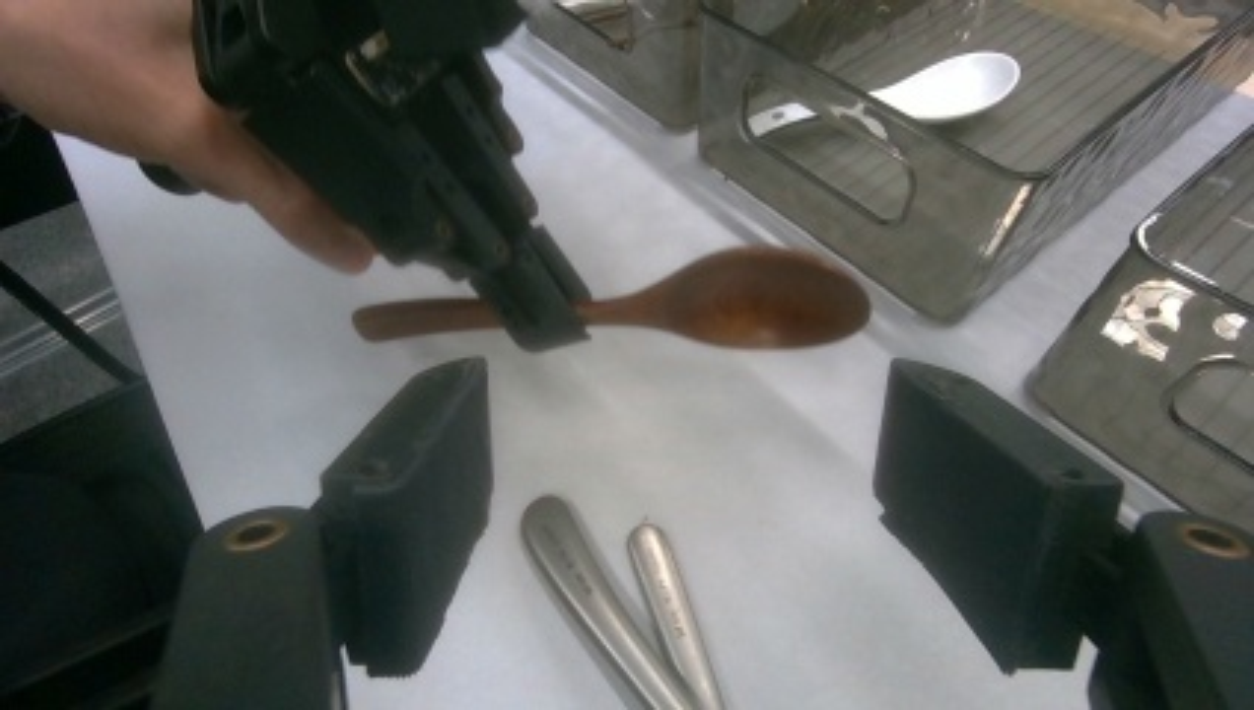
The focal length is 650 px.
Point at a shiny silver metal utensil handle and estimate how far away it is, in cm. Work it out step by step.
Location: (554, 539)
Edges: (580, 626), (620, 601)
Apparent size = √((620 − 580)² + (626 − 601)²) = 47 px
Actual size ≈ 1.4 cm
Distance = focal length × actual size / apparent size = 650 × 1.4 / 47 = 19.4 cm
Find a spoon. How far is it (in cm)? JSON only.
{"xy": [755, 297], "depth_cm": 20.6}
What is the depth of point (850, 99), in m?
0.224
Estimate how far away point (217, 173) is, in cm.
17.0
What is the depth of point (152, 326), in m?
0.282
